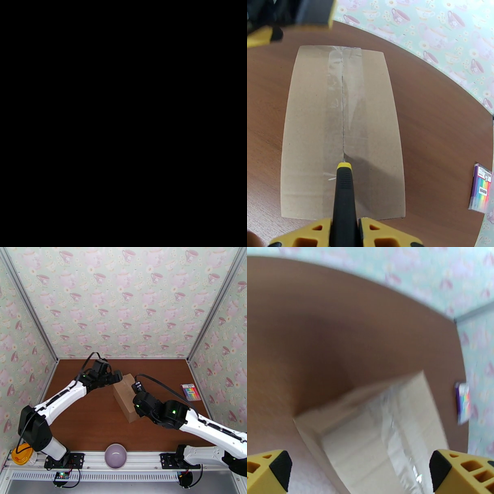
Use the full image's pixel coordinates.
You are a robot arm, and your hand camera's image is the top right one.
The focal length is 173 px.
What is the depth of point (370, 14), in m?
0.474
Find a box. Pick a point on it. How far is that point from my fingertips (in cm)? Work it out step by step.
Where the fingertips would meet: pixel (352, 221), depth ~ 9.0 cm
Box: pixel (309, 134), depth ~ 17.4 cm
Ahead = object depth - fingertip depth = 17.4 - 9.0 = 8.4 cm
Right of the fingertips ~ -4.2 cm
Down from the fingertips ~ -5.2 cm
Distance = sqrt(ahead**2 + right**2 + down**2) = sqrt(8.4**2 + (-4.2)**2 + (-5.2)**2) = 10.7 cm
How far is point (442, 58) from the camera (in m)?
0.493
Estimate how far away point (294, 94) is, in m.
0.190
